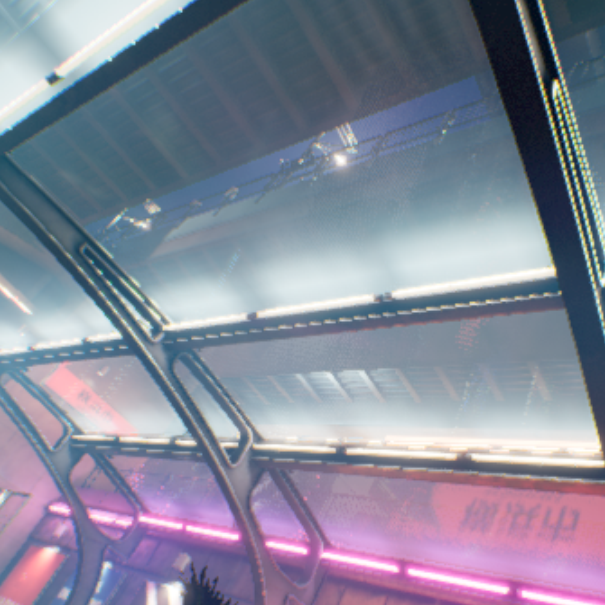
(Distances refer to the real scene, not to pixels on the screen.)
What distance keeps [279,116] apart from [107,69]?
1137 centimetres

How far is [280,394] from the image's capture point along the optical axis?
27.9 m

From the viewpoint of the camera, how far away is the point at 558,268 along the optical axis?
5.00 metres

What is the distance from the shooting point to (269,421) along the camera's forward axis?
27.3 m

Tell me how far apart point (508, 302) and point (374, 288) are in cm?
1397

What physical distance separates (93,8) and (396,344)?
1186 cm

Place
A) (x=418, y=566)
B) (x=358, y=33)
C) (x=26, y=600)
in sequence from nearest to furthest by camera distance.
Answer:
(x=418, y=566), (x=358, y=33), (x=26, y=600)

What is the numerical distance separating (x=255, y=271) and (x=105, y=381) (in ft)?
28.0

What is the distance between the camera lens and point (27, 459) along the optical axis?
22.4 meters

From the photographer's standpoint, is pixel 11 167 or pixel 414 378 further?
pixel 414 378

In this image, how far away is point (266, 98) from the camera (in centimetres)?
1687

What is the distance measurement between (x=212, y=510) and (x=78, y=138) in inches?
524

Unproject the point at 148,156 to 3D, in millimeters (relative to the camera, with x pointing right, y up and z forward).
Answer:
(-4916, 4595, 20671)

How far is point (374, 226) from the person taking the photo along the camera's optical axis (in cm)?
1829

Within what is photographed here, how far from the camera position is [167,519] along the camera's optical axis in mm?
16376

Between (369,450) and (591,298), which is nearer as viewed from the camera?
(591,298)

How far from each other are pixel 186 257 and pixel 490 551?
665 inches

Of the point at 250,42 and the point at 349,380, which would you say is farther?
the point at 349,380

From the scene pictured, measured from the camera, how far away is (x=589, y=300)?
4.99 metres

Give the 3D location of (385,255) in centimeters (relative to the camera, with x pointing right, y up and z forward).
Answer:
(271, 136, 1859)

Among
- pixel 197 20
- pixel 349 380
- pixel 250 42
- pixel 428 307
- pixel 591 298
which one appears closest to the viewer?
pixel 591 298

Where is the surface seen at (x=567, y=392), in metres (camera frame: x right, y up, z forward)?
(9.17, -3.14, 18.81)

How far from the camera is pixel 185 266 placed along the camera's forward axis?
78.3ft
